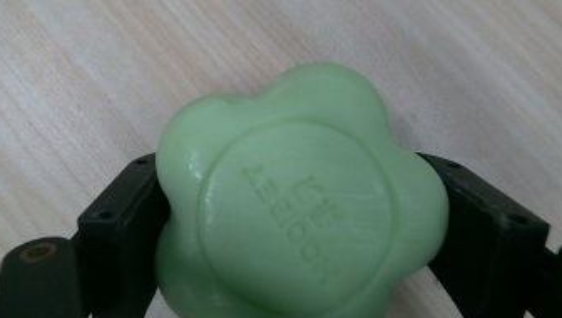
can see the green flower-shaped soap: Yes.
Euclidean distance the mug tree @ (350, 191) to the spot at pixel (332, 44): Not in frame.
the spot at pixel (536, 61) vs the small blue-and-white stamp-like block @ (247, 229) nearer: Small blue-and-white stamp-like block not found.
